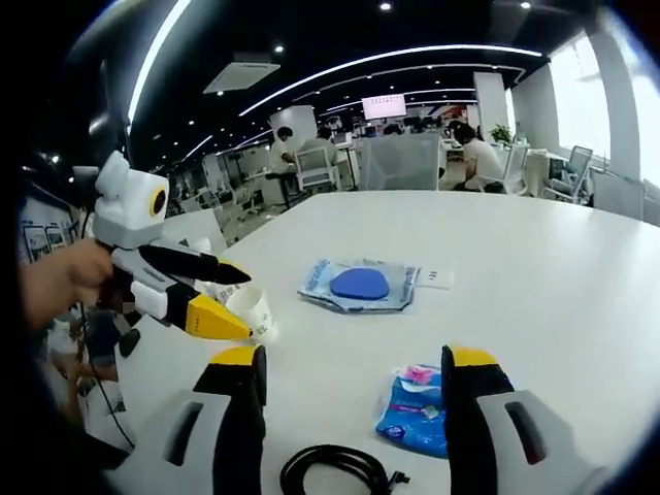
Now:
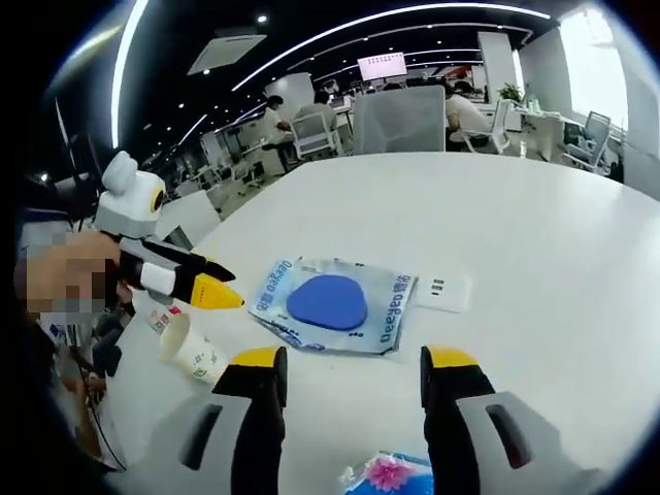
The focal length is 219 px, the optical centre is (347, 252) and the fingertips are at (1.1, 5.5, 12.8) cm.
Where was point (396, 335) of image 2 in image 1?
[410, 296]
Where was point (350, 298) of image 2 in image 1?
[376, 280]
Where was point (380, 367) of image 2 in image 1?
[400, 320]
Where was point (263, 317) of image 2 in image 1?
[312, 294]
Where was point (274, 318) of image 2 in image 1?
[321, 294]
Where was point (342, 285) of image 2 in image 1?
[370, 273]
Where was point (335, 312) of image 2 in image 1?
[366, 289]
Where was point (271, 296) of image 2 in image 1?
[317, 281]
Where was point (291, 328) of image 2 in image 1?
[335, 300]
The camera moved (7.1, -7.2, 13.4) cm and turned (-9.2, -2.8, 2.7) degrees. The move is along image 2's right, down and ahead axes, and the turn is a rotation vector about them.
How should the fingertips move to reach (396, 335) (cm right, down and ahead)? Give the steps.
Match in image 1: (410, 296)
Lens distortion: small
Corrected for the turn = (410, 296) rotated by (9.2, 2.8, -2.7) degrees = (422, 257)
Shift in y = 257 − 335 = -78 px
Pixels from centre = 257 − 252 = 5 px
Depth = (focal length × move down − pixels from centre × move ahead) / shift = (219 × (-7.2) − 5 × 13.4) / (-78) = (-1576.8 − 67) / (-78) = -1643.8 / (-78) = 21.1 cm
Right of the camera ≈ 5.1 cm
Down from the camera ≈ 8.6 cm
Offset = (right, down, depth) − fingertips = (5.1, 8.6, 21.1) − (1.1, 5.5, 12.8) = (4.0, 3.1, 8.3) cm
Between the fingers? no
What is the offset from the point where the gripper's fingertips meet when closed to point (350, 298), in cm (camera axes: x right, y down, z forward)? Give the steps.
Match in image 1: (376, 280)
Lens distortion: small
Corrected for the turn = (376, 280) rotated by (9.2, 2.8, -2.7) degrees = (387, 243)
Shift in y = 243 − 298 = -55 px
Pixels from centre = 243 − 252 = -9 px
Depth = (focal length × move down − pixels from centre × move ahead) / shift = (219 × (-7.2) − (-9) × 13.4) / (-55) = (-1576.8 − (-120.6)) / (-55) = -1456.2 / (-55) = 26.5 cm
Right of the camera = (x − centre x) × depth / focal length = (350 − 347) × 26.5 / 219 = 0.4 cm
Down from the camera = (y − centre y) × depth / focal length = (298 − 252) × 26.5 / 219 = 5.6 cm
Offset = (right, down, depth) − fingertips = (0.4, 5.6, 26.5) − (1.1, 5.5, 12.8) = (-0.7, 0.1, 13.7) cm
Between the fingers? no
